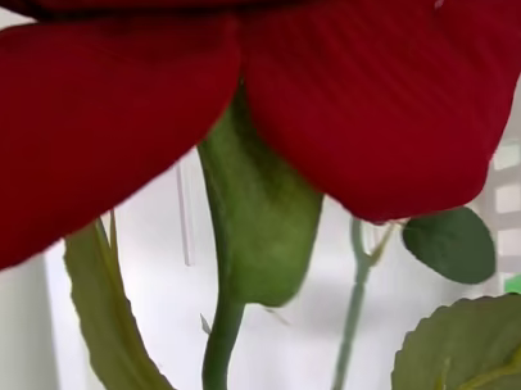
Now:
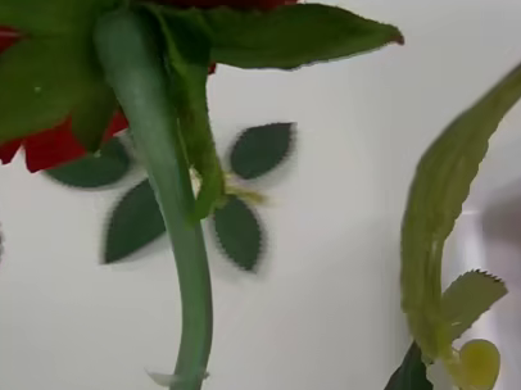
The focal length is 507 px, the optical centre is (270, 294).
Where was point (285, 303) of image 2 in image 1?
out of view
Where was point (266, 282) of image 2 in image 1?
out of view
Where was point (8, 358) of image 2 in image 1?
out of view
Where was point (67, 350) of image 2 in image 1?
out of view
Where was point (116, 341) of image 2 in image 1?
out of view
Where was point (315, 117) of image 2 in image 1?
out of view
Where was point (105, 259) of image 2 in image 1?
out of view
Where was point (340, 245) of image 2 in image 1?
out of view
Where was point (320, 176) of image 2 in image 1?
out of view
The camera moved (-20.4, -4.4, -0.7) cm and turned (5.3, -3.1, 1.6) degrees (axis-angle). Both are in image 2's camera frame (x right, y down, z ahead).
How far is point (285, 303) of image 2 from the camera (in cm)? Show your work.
In image 1: out of view, so can't triangulate
Depth: about 28.4 cm
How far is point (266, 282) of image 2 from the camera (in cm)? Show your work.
In image 1: out of view, so can't triangulate
Depth: about 28.4 cm
